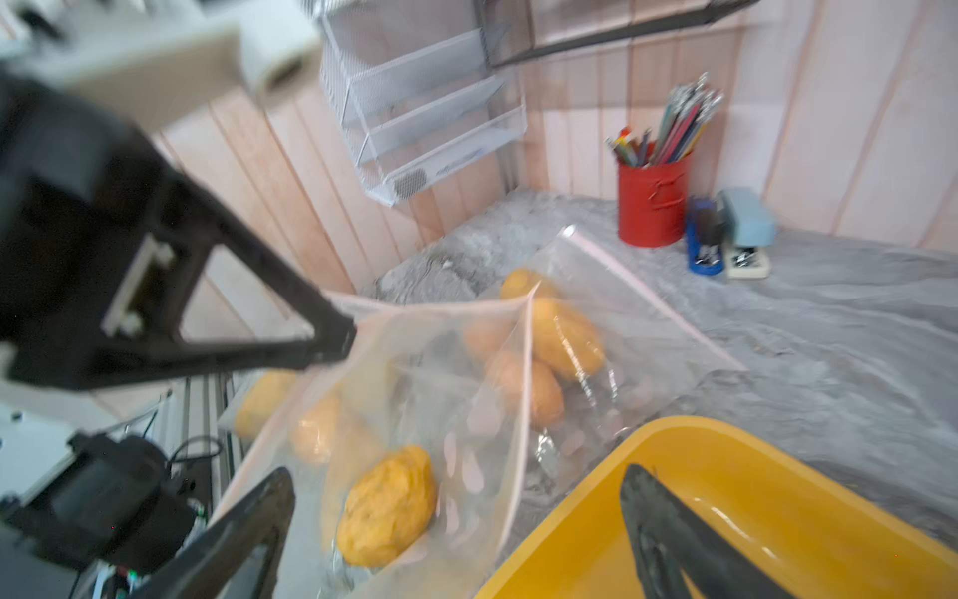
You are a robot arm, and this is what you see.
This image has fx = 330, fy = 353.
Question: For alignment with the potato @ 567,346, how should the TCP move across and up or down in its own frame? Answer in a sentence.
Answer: The alignment correction needed for the potato @ 567,346 in gripper coordinates is 10.4cm right and 10.1cm down.

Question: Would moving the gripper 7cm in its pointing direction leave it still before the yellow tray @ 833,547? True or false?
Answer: false

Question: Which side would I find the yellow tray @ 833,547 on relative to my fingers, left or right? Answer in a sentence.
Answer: In the photo, the yellow tray @ 833,547 is found to the right of the gripper.

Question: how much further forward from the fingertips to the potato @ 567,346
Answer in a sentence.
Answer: The approach depth from the fingertips to the potato @ 567,346 is about 21.3cm.

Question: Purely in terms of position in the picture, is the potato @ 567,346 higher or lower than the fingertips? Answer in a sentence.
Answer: In the picture, the potato @ 567,346 appears higher than the fingertips.

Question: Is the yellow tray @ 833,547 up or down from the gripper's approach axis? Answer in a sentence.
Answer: For pointing at the yellow tray @ 833,547, the required vertical shift in the gripper's own frame is down.

